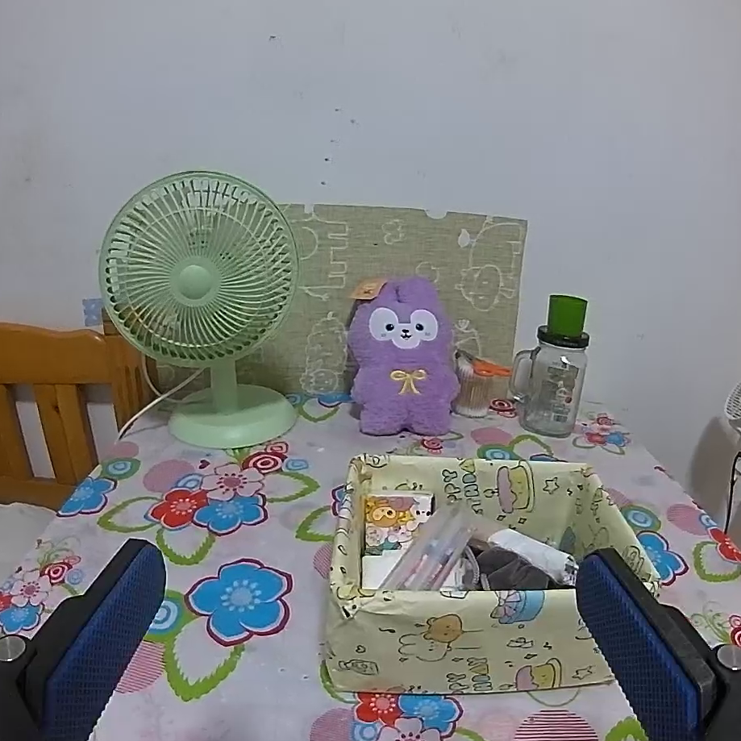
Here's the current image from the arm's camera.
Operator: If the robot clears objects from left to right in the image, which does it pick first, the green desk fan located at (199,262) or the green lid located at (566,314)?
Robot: The green desk fan
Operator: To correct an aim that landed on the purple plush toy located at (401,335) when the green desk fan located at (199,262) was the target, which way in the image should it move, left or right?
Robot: Left
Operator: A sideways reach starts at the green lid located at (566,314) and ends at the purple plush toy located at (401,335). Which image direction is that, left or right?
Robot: Left
